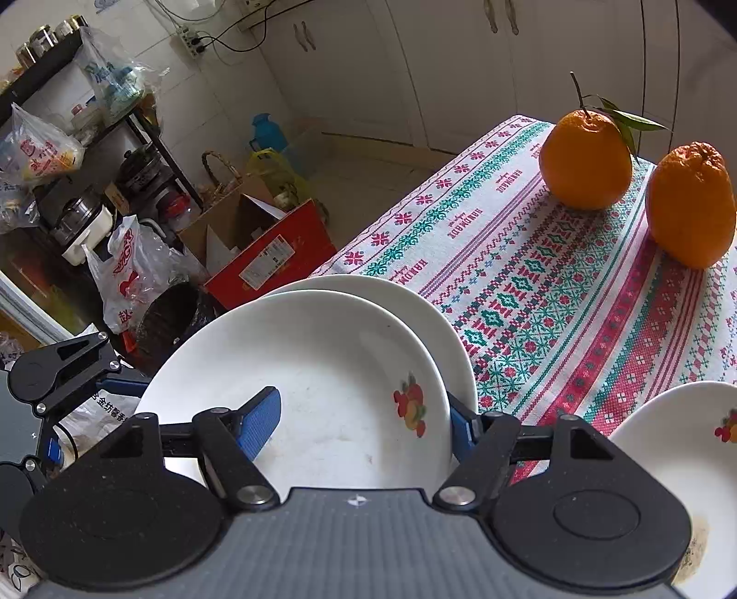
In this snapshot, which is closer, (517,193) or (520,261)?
(520,261)

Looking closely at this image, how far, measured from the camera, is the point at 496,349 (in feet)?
0.630

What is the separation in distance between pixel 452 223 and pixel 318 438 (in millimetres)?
192

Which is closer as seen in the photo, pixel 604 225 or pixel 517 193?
pixel 604 225

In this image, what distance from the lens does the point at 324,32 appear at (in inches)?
37.89

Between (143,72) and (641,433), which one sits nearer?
(641,433)

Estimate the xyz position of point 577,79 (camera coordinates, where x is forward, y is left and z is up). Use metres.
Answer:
(0.560, -0.544, 0.586)

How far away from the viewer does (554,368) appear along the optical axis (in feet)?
0.566

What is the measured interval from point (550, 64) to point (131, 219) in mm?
1260

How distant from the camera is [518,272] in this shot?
0.215m

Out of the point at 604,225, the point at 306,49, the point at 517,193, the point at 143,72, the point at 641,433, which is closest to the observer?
the point at 641,433

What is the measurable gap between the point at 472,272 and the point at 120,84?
1.154 m

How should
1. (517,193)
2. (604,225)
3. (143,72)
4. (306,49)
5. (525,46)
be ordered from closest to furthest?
1. (604,225)
2. (517,193)
3. (525,46)
4. (143,72)
5. (306,49)

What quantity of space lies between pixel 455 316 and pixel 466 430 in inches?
4.76

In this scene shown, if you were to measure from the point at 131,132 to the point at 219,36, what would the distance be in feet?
1.922

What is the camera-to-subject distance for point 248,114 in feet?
4.624

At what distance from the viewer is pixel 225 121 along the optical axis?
1357 millimetres

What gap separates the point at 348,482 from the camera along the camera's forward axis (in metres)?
0.140

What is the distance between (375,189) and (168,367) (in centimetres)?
124.5

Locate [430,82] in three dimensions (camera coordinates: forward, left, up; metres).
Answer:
(0.905, -0.236, 0.757)

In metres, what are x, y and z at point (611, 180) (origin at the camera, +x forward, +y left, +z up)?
(0.185, -0.186, 0.100)

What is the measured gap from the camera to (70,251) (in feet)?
2.838

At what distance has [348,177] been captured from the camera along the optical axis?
4.591ft
